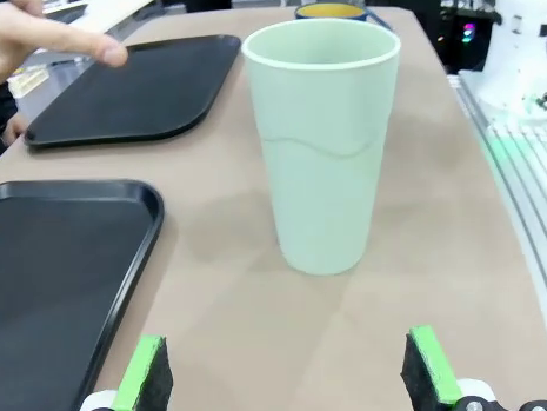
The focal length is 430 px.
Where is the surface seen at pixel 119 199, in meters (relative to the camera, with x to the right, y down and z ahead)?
(-0.145, -0.006, 0.385)

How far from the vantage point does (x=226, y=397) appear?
231mm

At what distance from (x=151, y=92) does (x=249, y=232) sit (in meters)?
0.33

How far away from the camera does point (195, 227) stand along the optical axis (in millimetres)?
348

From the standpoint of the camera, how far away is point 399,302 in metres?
0.27

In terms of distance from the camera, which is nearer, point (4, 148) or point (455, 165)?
point (455, 165)

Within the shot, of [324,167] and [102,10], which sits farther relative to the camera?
[102,10]

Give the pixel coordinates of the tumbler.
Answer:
(322, 143)

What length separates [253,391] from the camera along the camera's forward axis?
0.23m

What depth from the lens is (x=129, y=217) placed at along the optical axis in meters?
0.36

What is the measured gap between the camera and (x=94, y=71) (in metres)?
0.67

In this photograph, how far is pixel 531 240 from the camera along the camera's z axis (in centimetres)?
50.7

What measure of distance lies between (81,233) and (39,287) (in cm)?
6.5

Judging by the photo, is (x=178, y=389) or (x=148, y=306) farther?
(x=148, y=306)

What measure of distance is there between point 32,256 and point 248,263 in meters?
0.20

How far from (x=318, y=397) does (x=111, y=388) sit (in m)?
0.13

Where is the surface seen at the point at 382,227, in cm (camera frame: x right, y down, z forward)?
(8.7, 1.7, 33.0)

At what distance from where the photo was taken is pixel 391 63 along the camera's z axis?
203mm
